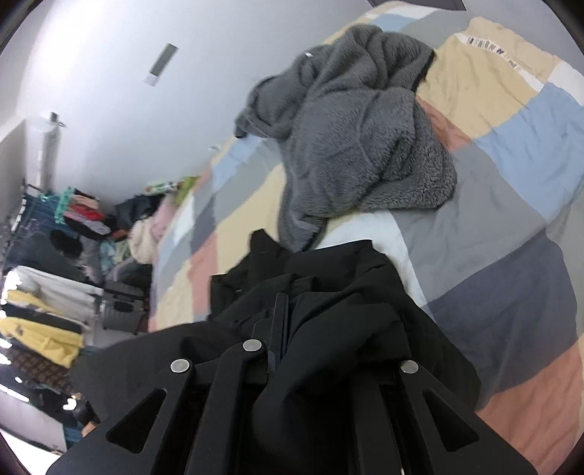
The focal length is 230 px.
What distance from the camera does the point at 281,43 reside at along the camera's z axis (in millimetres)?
1201

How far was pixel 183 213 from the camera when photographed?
967 mm

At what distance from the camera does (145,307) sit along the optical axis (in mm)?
1691

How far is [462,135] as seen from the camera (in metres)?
0.237

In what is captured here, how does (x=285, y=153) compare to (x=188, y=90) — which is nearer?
(x=285, y=153)

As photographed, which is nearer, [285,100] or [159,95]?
[285,100]

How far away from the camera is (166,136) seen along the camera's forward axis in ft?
4.988

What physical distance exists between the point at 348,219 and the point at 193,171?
1.872m

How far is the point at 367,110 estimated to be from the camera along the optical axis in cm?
27.3

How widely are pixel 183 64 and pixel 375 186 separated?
1659 millimetres

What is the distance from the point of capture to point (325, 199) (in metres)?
0.334

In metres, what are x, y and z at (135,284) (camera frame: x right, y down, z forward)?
(-1.412, 0.415, 1.716)

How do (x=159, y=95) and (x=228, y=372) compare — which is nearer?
(x=228, y=372)

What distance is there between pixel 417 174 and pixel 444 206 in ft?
0.180

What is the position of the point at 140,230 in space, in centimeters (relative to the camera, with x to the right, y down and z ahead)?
(-131.2, -6.8, 169.4)

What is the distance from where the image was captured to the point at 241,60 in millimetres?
1243

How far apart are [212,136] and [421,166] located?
1788 mm

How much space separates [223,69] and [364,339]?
1.779m

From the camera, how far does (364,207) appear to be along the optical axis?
0.312 metres

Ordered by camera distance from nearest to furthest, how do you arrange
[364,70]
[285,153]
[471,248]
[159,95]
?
[471,248] → [364,70] → [285,153] → [159,95]

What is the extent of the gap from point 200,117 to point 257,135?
47.23 inches

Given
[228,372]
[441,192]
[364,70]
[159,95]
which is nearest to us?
[228,372]

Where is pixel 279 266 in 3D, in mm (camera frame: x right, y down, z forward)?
(-18, 43, 347)
